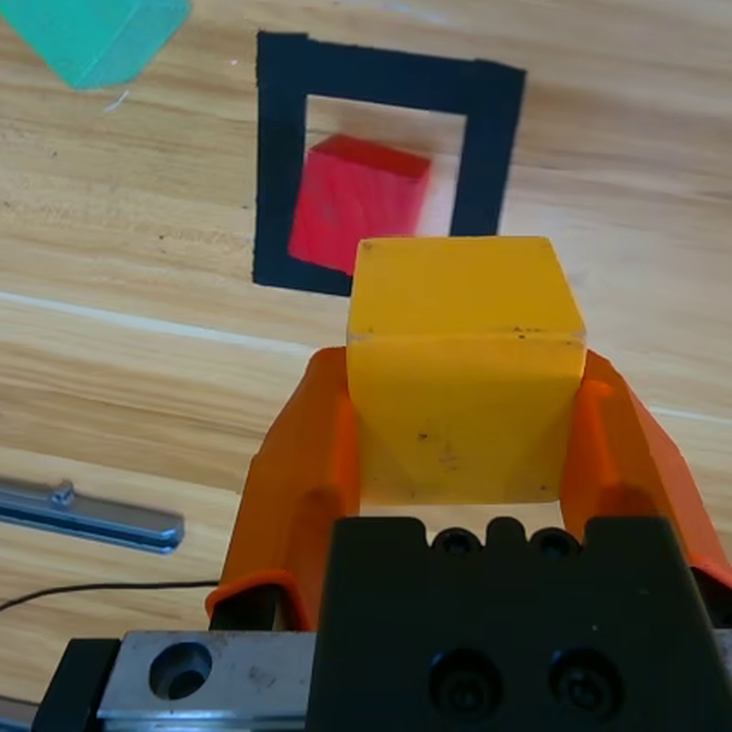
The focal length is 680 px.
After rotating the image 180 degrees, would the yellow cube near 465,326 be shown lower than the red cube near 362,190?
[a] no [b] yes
[a] no
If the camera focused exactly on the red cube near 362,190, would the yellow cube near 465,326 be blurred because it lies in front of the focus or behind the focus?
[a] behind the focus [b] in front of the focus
[b] in front of the focus
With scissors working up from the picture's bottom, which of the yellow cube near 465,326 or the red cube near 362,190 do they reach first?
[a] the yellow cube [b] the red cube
[a] the yellow cube
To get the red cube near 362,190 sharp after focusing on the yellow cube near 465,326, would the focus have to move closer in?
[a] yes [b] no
[b] no
